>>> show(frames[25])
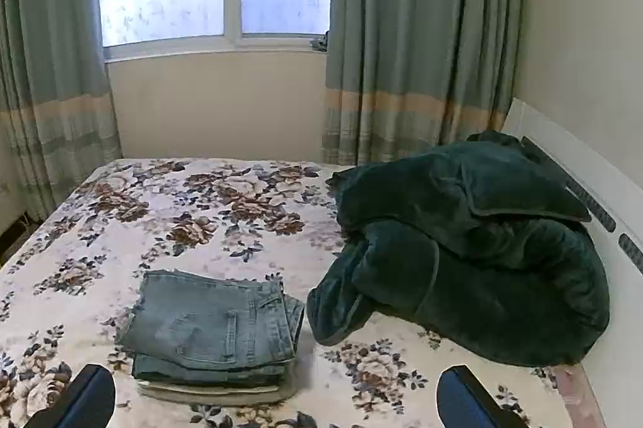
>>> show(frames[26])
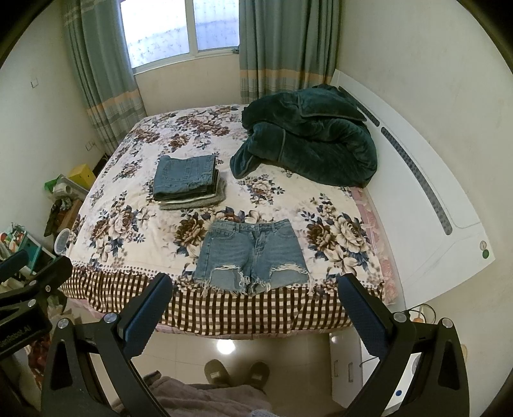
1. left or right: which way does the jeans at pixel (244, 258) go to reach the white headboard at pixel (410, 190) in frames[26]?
right
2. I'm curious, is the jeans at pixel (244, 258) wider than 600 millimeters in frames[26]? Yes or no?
No.
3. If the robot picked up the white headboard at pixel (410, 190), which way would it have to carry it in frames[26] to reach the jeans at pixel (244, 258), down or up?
down
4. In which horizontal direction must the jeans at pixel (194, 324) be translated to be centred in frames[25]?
right
